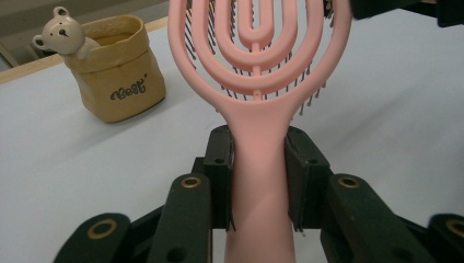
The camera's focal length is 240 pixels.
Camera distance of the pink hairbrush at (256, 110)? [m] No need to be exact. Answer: About 0.08 m from the camera.
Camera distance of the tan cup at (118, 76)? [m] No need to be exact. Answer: About 0.21 m from the camera.
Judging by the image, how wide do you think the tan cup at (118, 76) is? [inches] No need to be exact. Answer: Just about 3 in.
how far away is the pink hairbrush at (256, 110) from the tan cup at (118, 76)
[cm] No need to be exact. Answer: My estimate is 18 cm.
